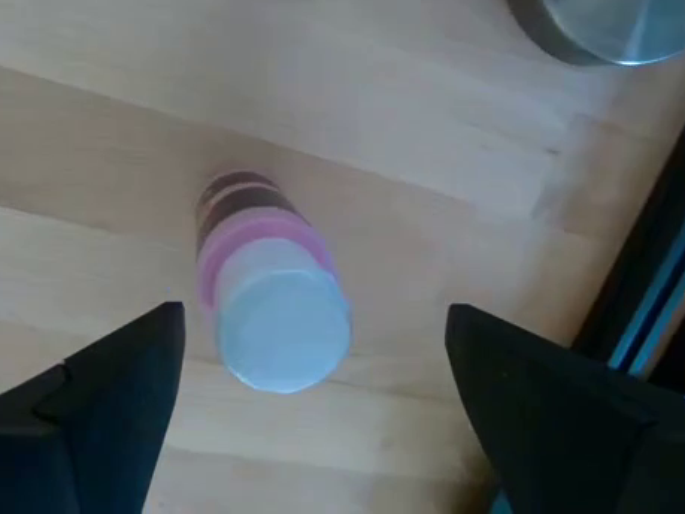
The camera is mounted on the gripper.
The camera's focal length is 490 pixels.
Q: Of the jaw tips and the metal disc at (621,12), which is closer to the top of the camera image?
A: the metal disc at (621,12)
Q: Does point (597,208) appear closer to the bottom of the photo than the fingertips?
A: no
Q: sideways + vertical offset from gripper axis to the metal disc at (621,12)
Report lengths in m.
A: right: 0.110 and up: 0.071
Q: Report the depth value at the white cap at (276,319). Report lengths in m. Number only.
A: 0.092
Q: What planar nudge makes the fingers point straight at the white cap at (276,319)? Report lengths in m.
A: left: 0.010 and up: 0.010
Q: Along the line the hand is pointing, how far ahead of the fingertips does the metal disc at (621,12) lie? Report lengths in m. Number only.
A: 0.089
